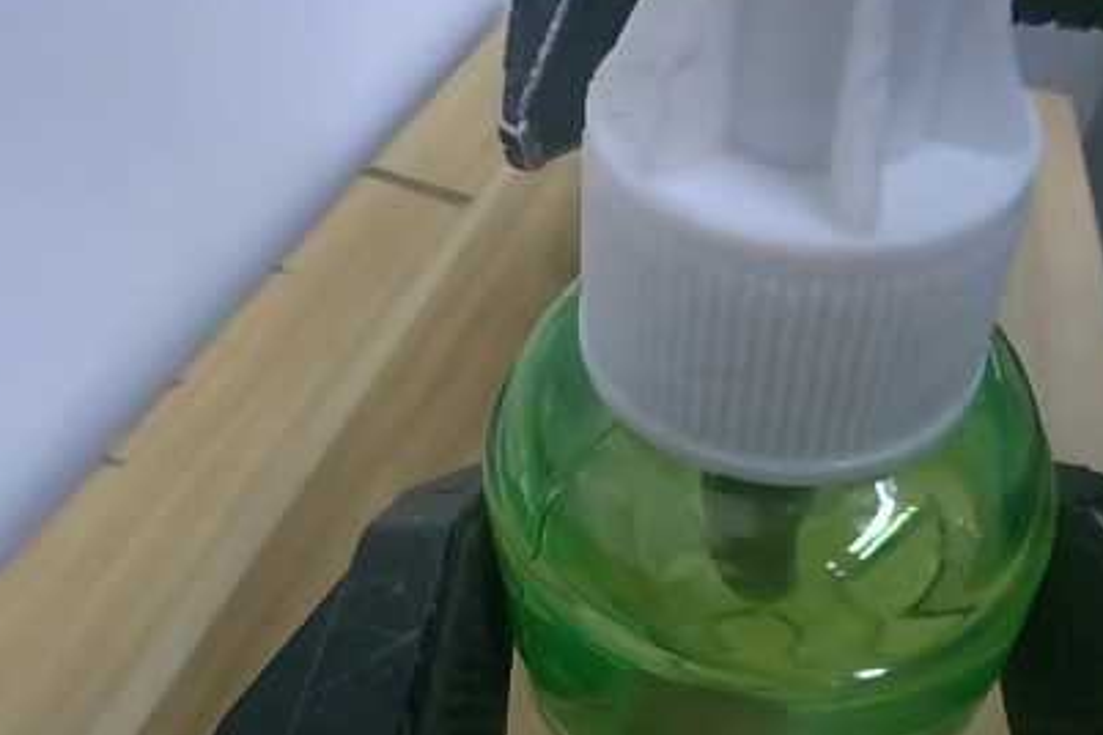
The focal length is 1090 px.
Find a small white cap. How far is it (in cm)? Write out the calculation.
Location: (810, 146)
Edges: (588, 116), (1033, 116)
Size in the image = 1033 - 588 = 445 px
Real size ≈ 2.4 cm
Depth = focal length * real size / size in the image = 1090 * 2.4 / 445 = 5.9 cm
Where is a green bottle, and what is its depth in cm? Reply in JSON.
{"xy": [769, 462], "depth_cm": 6.2}
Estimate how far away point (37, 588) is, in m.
0.268
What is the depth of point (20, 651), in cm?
25.4
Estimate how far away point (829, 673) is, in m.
0.069
